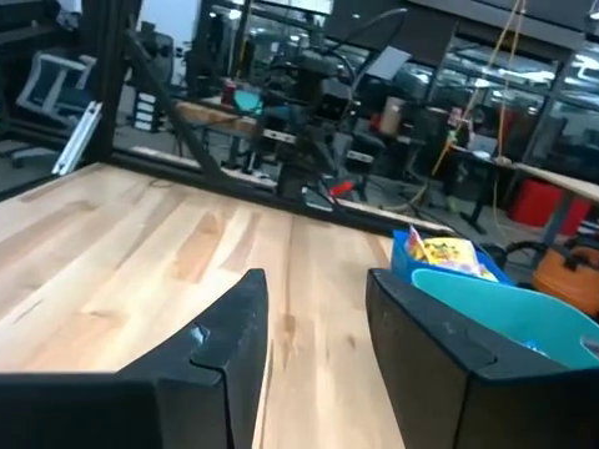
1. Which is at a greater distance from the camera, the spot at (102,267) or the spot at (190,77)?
The spot at (190,77), it's more distant.
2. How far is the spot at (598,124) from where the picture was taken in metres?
Its depth is about 4.401 m.
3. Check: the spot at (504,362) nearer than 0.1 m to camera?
Yes.
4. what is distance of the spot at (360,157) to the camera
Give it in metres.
The depth is 0.622 m.
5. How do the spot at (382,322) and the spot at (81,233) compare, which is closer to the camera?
Closer: the spot at (382,322)
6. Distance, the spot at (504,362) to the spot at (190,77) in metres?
roughly 2.196 m
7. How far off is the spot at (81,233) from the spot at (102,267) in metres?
About 0.083 m.
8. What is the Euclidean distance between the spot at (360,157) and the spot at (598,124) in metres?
About 4.991 m, straight-line.
